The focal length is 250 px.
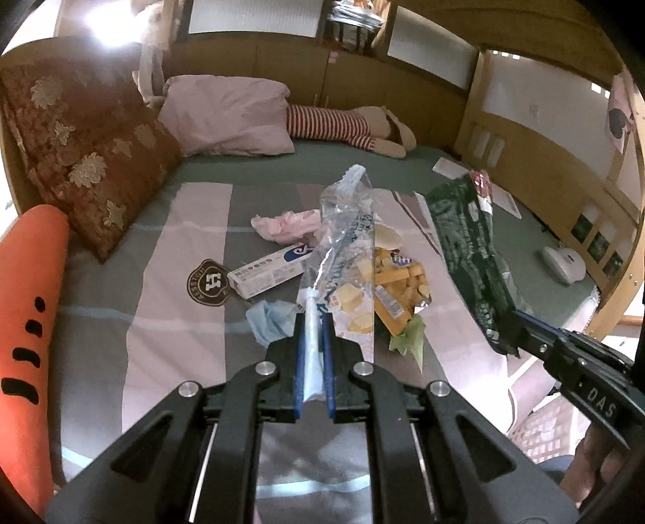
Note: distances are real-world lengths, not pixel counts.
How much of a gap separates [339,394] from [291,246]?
0.324m

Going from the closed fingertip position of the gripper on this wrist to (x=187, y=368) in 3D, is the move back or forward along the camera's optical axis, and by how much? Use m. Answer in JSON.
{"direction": "forward", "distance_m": 0.100}

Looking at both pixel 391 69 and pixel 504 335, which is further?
pixel 391 69

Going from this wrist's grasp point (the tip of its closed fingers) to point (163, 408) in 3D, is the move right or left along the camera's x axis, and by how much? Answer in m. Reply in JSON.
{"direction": "left", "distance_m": 0.044}

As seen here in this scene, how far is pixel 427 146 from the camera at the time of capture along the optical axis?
1446 mm

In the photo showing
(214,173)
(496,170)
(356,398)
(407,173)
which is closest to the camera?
(356,398)

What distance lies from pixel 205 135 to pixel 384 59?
3.760ft

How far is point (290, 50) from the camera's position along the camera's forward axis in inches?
36.58

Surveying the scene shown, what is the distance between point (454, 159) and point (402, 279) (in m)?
1.473

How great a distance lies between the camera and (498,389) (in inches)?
9.92

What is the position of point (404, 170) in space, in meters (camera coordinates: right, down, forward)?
(0.352, -0.346, 0.870)

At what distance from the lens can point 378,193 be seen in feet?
2.094

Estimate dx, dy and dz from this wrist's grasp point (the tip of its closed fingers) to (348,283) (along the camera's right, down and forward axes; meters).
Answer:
(0.020, -0.022, 0.004)

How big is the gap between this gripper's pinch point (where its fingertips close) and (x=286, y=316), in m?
0.131

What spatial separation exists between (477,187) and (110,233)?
1.604 feet

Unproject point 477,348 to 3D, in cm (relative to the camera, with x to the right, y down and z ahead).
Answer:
(25.8, 13.8, 30.8)

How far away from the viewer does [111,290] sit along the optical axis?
0.275 m

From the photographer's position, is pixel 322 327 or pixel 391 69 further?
pixel 391 69

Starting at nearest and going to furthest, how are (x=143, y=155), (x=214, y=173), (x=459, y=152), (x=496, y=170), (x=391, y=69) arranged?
(x=143, y=155)
(x=214, y=173)
(x=391, y=69)
(x=496, y=170)
(x=459, y=152)

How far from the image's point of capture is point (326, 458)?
0.610 ft

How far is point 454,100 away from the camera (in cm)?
124.2

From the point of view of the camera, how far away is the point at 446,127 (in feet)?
4.484

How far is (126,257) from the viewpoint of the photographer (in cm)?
32.8

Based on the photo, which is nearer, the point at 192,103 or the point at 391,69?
the point at 192,103

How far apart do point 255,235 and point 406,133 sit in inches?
39.66

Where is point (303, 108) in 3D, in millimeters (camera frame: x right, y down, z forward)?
(-39, -646, 916)

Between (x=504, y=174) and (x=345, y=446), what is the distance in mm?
1629
